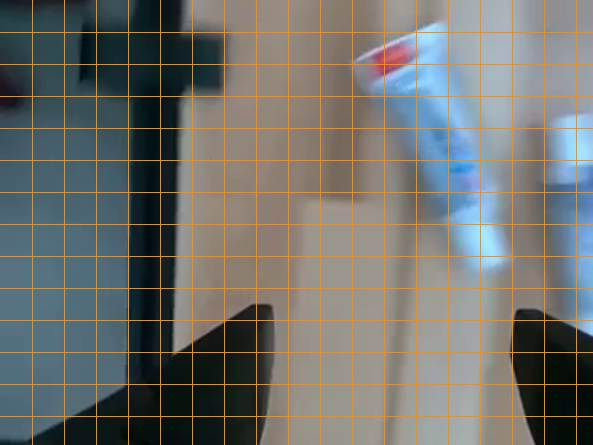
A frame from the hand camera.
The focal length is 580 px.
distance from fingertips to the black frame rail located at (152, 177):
6.9 inches
